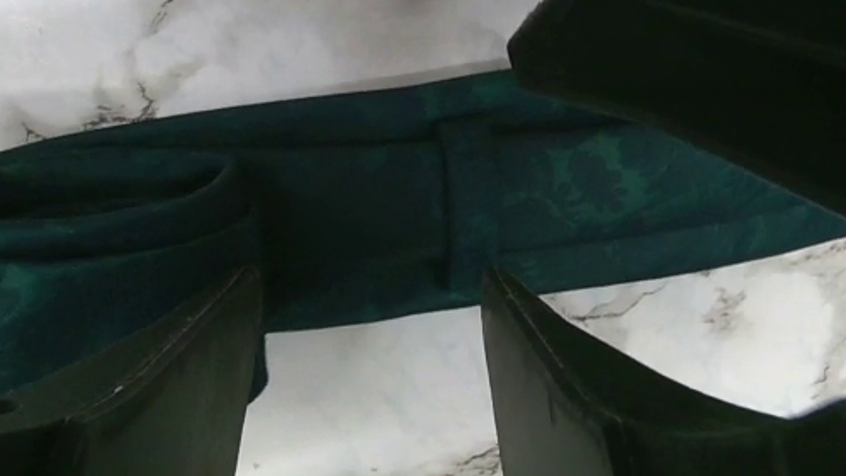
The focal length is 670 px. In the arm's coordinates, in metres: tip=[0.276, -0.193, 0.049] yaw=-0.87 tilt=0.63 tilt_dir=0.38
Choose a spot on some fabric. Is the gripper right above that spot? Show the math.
Fabric: pixel (374, 204)
Going straight down, the gripper lands at: (348, 247)
Offset right in the image ≈ 0.007 m
Offset up in the image ≈ 0.011 m
Image right, in the arm's axes = (cos(yaw), sin(yaw)) = (cos(-0.87), sin(-0.87)) = (0.645, -0.764)
Image up, in the arm's axes = (-sin(yaw), cos(yaw)) = (0.764, 0.645)
Move = offset right × image right + offset up × image up = 0.007 × (0.645, -0.764) + 0.011 × (0.764, 0.645) = (0.013, 0.002) m
Target = tip + move = (0.276, -0.193) + (0.013, 0.002) = (0.289, -0.191) m
Distance to move = √(0.013² + 0.002²) = 0.013 m
Lined up (within 0.02 m)? 0.013 < 0.02, so yes
